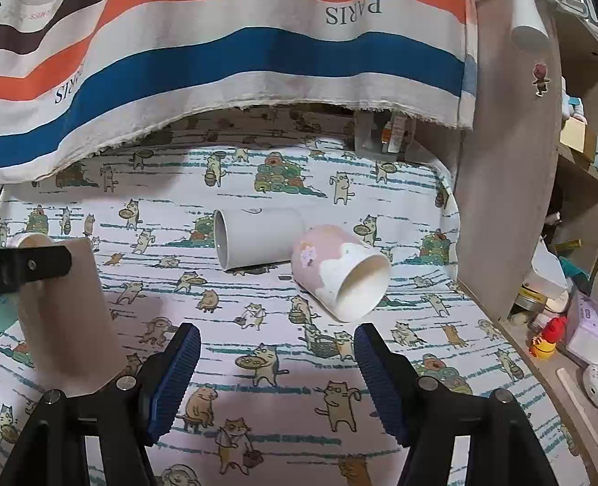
Let me check the distance from the wooden shelf panel at [505, 166] to the white cup at [255, 238].

Estimated: 36.8 centimeters.

Which is closer to the camera if you compare the wooden shelf panel at [505, 166] and point [381, 124]?

The closer one is the wooden shelf panel at [505, 166].

Depth check: is point [89, 256] in front of the white cup at [255, 238] from the camera's point of view?

Yes.

Do you think point [112, 81] or point [261, 426] is closer to the camera?

Looks like point [261, 426].

I'd like the distance from the camera to point [205, 212].

Roughly 42.7 centimeters from the viewpoint.

I want the one farther from the camera, point [127, 203] or point [157, 273].

It's point [127, 203].

Estimate how far point [127, 203] lies from point [157, 273] in the physical scene.

Roughly 16.1 centimeters.

